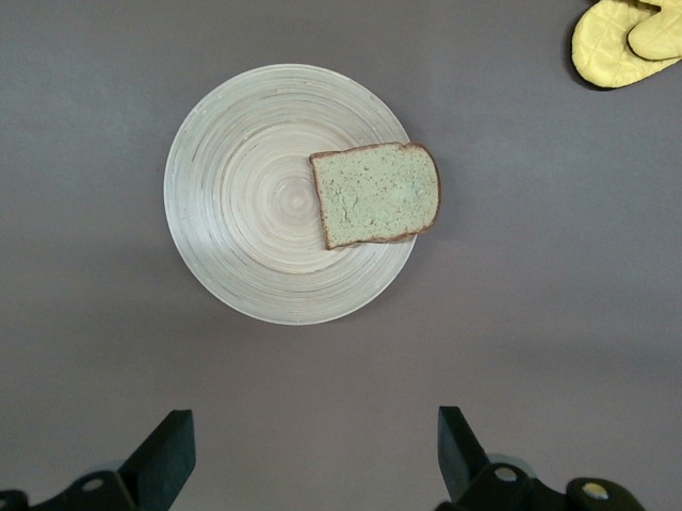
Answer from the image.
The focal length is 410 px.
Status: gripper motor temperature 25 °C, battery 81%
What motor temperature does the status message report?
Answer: The gripper motor temperature is reported as 25 °C.
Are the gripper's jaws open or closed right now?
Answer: The gripper is open, with a wide gap between its two black jaws.
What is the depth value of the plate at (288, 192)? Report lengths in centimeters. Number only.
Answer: 51.2
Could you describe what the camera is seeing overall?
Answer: The camera looks down on a plain grey surface with a round, pale plate marked with swirling rings, and a slice of bread resting partly over its right edge. Something yellow and quilted, like an oven mitt, is partly visible in the top right corner. Two black gripper jaws reach in from the bottom.
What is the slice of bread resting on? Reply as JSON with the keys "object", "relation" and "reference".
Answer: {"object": "slice of bread", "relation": "on", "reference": "round plate"}
